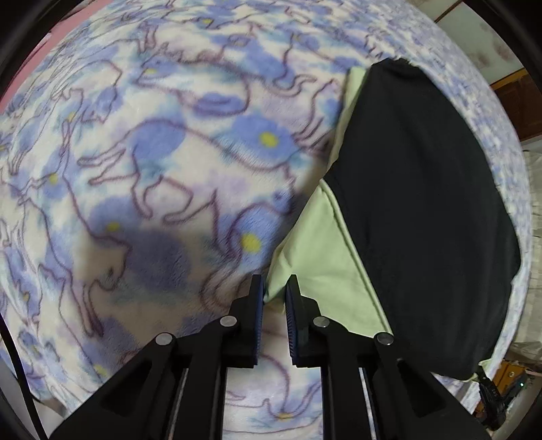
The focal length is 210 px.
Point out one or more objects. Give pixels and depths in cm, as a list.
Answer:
- sleeve (311, 271): 13.2 cm

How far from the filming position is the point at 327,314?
5.13 inches

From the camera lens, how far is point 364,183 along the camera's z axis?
145 millimetres

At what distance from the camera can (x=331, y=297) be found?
133mm

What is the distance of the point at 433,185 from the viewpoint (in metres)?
0.153

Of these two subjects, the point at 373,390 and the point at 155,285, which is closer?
the point at 373,390

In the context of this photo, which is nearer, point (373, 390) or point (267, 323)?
point (373, 390)

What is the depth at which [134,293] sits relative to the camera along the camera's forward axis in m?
0.113

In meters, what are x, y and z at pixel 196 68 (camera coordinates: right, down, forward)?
(-0.063, -0.139, 0.133)

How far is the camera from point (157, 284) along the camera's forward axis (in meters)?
0.119

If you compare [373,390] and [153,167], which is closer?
[373,390]

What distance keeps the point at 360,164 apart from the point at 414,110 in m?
0.119

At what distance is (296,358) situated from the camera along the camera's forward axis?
0.068 meters

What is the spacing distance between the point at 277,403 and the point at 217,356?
0.128 m

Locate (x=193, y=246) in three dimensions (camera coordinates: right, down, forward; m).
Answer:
(-0.049, 0.011, 0.128)

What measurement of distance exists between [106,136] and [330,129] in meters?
0.187

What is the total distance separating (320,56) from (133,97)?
0.629 ft

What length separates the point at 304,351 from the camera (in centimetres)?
6.9
